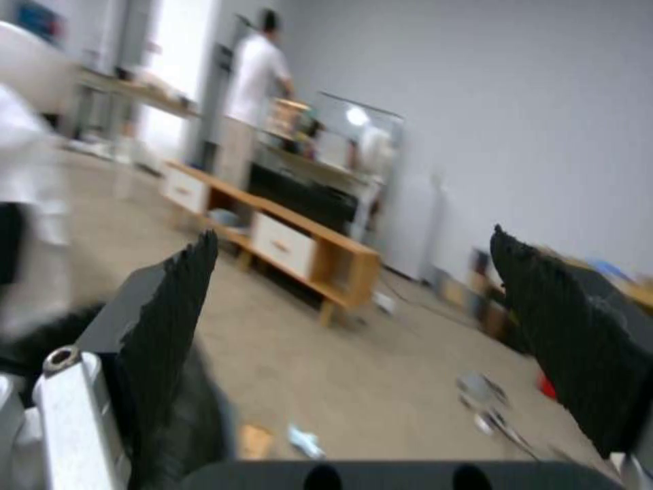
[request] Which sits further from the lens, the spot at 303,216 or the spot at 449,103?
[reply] Out of the spot at 449,103 and the spot at 303,216, the one further from the camera is the spot at 449,103.
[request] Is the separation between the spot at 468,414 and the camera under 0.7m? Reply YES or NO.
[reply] NO.
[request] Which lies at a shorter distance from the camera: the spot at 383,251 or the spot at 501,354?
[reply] Looking at the spot at 383,251 and the spot at 501,354, the camera sits closer to the spot at 501,354.
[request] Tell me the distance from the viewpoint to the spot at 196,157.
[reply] From the viewpoint of this photo, the spot at 196,157 is 4.39m away.
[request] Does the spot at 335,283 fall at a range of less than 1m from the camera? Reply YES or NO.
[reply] NO.
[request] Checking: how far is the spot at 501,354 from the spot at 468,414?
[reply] Going straight from the spot at 501,354 to the spot at 468,414 covers 1.47m.
